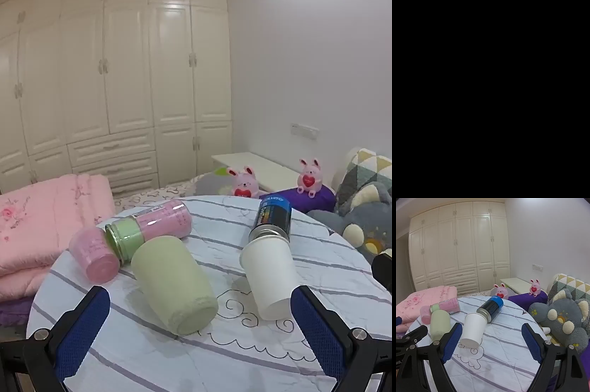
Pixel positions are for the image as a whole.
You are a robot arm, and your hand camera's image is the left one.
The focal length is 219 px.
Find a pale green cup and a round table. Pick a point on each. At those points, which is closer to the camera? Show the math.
Pale green cup: pixel (173, 284), depth ≈ 21.8 cm
Round table: pixel (203, 381), depth ≈ 17.6 cm
Compare the depths: 17.6 < 21.8
Closer: round table
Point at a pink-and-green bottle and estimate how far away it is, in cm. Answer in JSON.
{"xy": [154, 224], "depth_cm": 33.0}
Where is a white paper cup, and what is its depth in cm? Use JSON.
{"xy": [269, 277], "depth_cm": 23.2}
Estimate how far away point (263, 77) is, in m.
1.39
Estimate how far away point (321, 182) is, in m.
0.84
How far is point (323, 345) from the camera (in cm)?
6.9
